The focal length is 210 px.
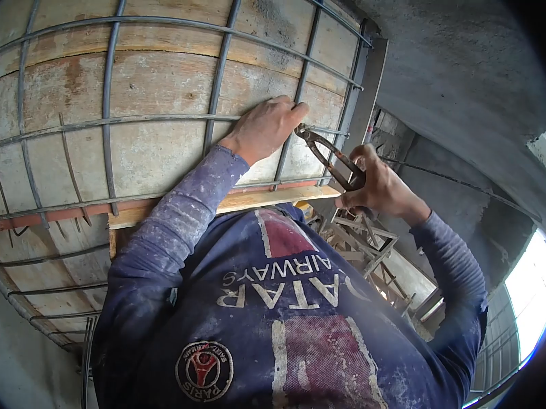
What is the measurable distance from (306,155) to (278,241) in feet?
0.870

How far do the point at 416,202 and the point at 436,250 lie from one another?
0.086 metres

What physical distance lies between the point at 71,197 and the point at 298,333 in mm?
357

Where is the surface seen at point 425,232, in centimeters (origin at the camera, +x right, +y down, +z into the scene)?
(23.6, 4.3, 25.6)

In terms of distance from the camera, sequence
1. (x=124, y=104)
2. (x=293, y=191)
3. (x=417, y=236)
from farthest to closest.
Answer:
(x=293, y=191), (x=417, y=236), (x=124, y=104)

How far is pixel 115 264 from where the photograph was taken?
20.9 cm

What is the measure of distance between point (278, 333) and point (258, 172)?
0.319 m

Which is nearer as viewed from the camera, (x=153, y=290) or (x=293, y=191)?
(x=153, y=290)

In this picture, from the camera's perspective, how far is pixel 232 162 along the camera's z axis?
28.4 cm

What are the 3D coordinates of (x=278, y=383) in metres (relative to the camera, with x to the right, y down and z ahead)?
(0.009, 0.135, 0.116)

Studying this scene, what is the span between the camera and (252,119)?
0.292 m

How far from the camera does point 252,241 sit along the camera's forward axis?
0.309 m

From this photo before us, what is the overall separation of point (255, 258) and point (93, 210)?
276 millimetres

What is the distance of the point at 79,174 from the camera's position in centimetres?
20.5

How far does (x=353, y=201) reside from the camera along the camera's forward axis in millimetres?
333

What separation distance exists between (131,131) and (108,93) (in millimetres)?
69

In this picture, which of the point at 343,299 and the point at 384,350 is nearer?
the point at 384,350

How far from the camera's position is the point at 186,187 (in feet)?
0.881

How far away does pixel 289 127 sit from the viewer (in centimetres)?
29.2

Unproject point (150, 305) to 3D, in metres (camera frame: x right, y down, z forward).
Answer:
(-0.133, 0.116, 0.185)

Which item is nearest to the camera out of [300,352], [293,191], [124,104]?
[300,352]

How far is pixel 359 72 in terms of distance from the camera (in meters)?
0.436

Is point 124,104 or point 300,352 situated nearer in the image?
point 300,352
